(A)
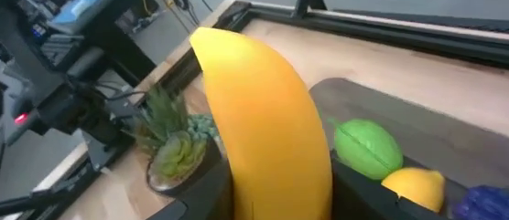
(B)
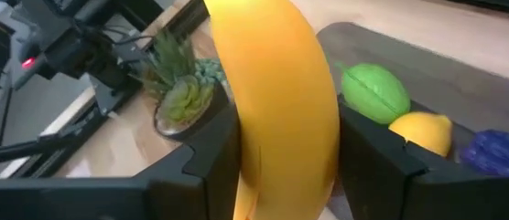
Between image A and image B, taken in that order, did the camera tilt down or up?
down

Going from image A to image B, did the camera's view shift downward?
yes

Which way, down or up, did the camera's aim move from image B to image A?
up

